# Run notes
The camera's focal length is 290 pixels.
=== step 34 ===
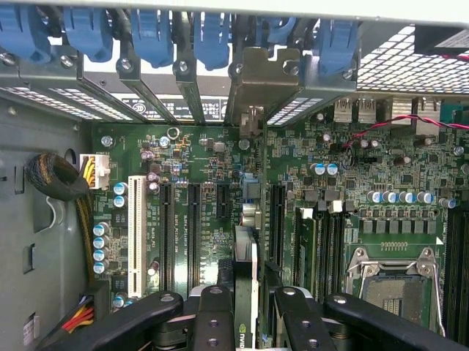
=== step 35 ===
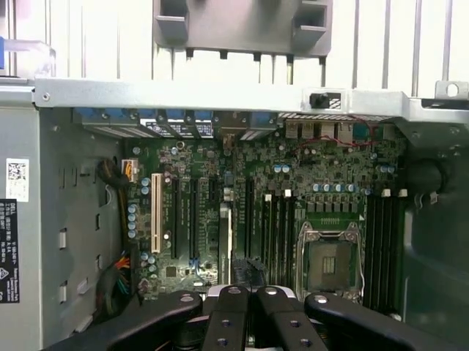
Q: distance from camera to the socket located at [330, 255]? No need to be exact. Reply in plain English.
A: It's about 0.34 meters away.
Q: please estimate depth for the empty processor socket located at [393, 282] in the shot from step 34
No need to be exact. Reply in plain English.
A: Somewhere near 0.23 meters.
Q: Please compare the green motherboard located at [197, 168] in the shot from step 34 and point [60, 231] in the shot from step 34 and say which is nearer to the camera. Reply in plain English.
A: Going with point [60, 231] in the shot from step 34.
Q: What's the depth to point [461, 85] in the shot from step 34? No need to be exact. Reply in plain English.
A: About 0.17 meters.
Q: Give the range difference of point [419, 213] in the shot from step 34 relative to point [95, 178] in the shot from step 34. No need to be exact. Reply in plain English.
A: Point [419, 213] in the shot from step 34 sits 0.04 meters further back.
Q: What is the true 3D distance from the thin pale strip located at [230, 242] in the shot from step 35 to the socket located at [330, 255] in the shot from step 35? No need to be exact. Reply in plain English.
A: It's about 0.12 meters.
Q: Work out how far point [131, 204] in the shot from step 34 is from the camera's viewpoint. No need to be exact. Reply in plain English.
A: Maybe 0.20 meters.
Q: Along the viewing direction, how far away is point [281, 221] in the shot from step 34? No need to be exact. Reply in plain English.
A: I'd estimate 0.21 meters.
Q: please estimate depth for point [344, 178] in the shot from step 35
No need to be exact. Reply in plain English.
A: That's 0.33 meters.
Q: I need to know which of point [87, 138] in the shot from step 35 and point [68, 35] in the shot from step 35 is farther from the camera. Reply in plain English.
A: Probably point [68, 35] in the shot from step 35.
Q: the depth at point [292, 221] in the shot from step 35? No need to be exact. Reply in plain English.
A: The depth is 0.33 meters.
